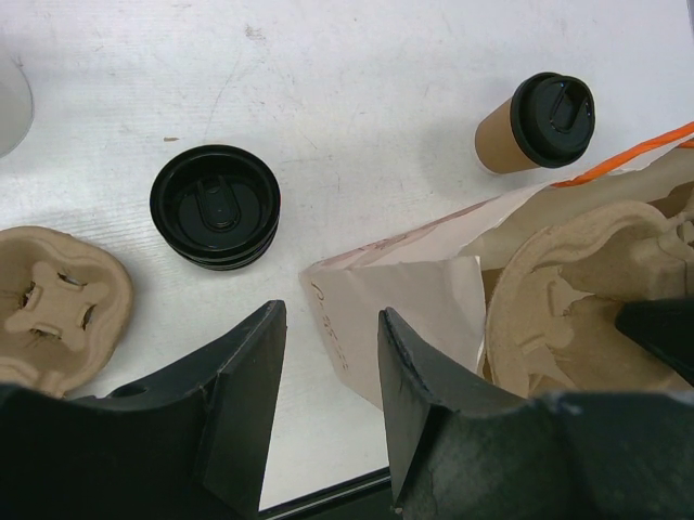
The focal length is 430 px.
Comparing the spot at [285, 281] and the spot at [506, 20], the more distant object is the spot at [506, 20].
Depth-wise, of the spot at [381, 451] and the spot at [228, 421], the nearer is the spot at [228, 421].
The distance from the camera to the spot at [296, 302] is 40 centimeters.
The image puts the spot at [553, 126] at a depth of 38 centimeters.
The straight-line distance between the spot at [506, 20] and the spot at [177, 74] is 38 centimeters.
Judging by eye, the spot at [177, 74] is 38 centimeters from the camera.
The direct distance between the spot at [285, 281] and the spot at [228, 421] works out to 32 centimeters.
